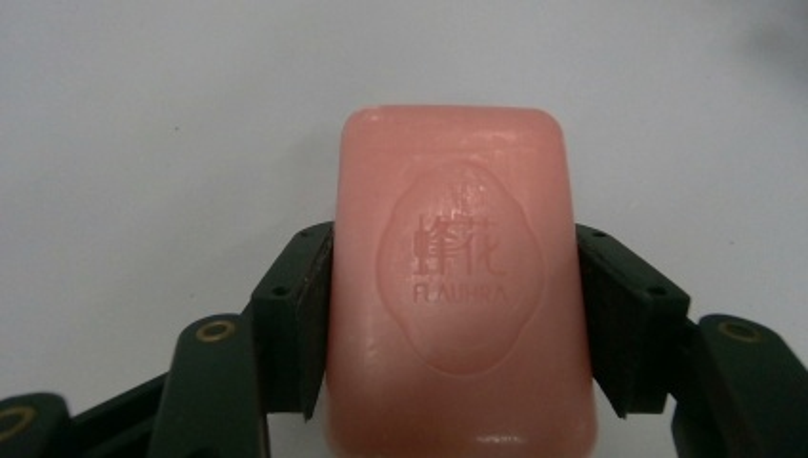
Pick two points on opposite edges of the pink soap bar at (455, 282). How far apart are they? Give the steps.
True size ≈ 4.7 cm
Endpoints: (334, 282), (578, 282)
Size in pixels = 578 - 334 = 244 px
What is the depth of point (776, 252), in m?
0.124
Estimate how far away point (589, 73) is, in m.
0.141
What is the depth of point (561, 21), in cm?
14.7
